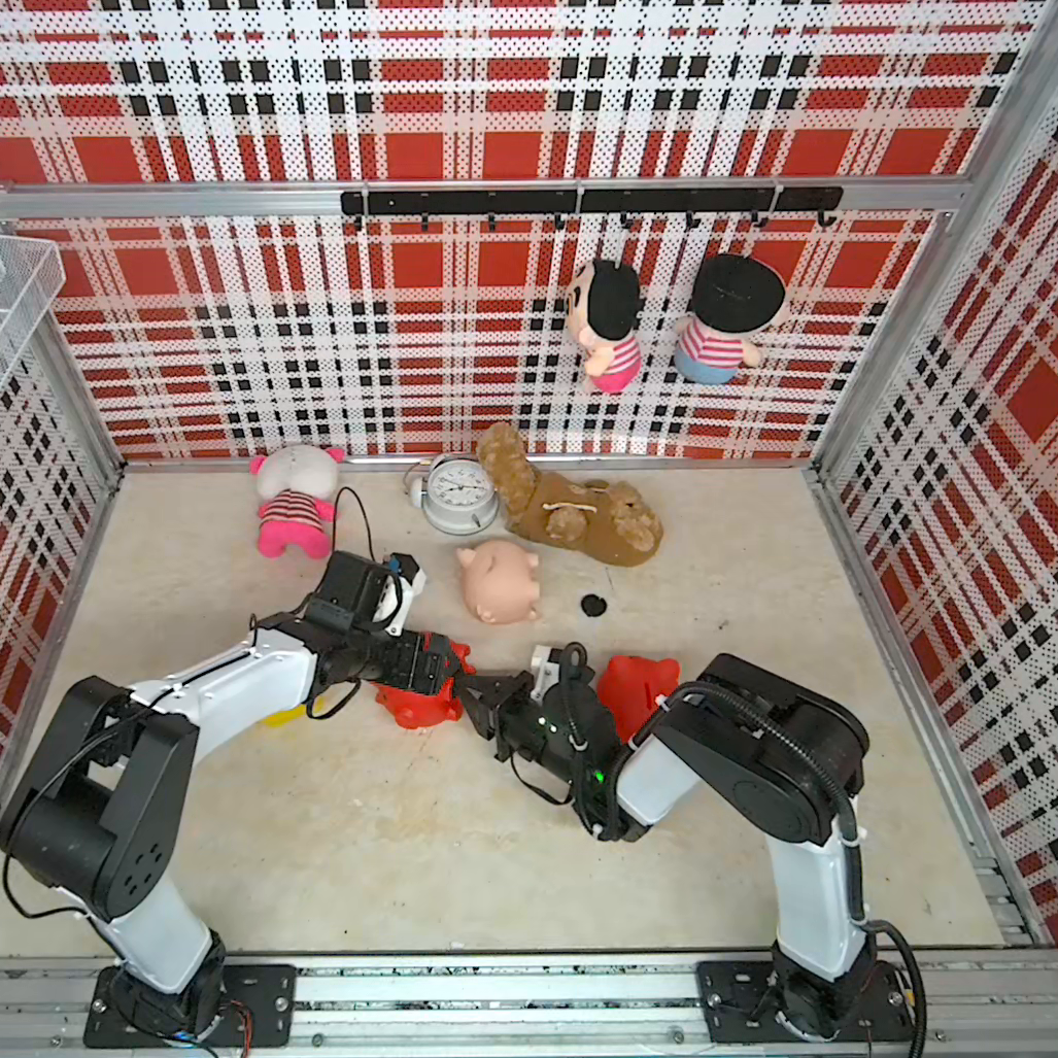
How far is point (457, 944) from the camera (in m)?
0.790
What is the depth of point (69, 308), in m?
1.050
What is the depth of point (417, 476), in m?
1.170
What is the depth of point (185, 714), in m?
0.508
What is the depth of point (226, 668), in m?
0.583
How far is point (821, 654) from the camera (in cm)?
102.3
